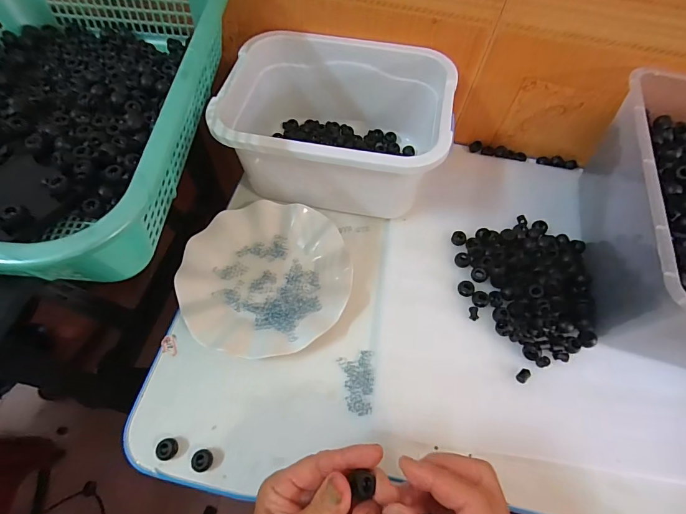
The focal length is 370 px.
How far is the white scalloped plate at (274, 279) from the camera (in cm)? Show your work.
Edge pixels: (173, 279), (353, 278)
Actual size ≈ 19.9 cm
Apparent size = √((353 - 173)² + (279 - 278)²) = 180 px
Distance from the camera = focal length · actual size / apparent size = 370 · 19.9 / 180 = 40.9 cm
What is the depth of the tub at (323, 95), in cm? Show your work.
Edge pixels: (207, 125), (454, 125)
Actual size ≈ 29.7 cm
Apparent size = 454 - 207 = 247 px
Distance from the camera = focal length · actual size / apparent size = 370 · 29.7 / 247 = 44.5 cm
